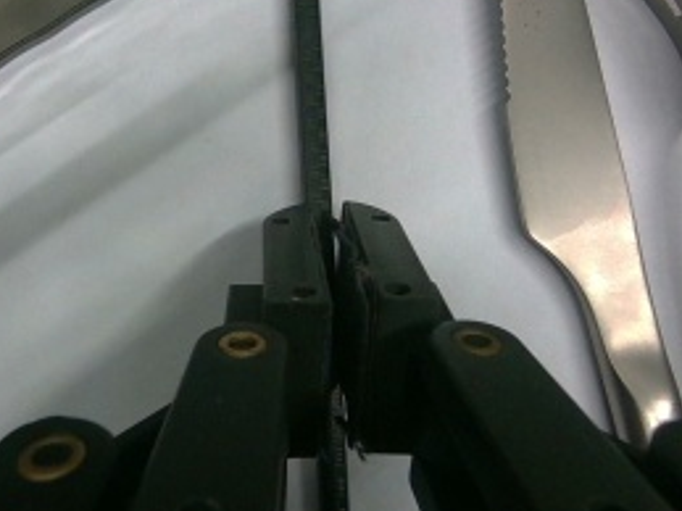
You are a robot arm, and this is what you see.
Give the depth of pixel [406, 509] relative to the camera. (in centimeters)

The depth is 9.9 cm.

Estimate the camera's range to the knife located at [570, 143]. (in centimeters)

11.9 cm.

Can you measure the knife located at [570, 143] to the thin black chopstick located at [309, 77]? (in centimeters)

Best guess: 5.4 cm.

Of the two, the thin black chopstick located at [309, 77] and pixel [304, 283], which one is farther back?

The thin black chopstick located at [309, 77] is farther.

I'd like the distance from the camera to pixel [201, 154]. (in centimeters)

It's 11.3 cm away.

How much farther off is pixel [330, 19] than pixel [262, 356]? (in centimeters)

About 5.4 cm further away.

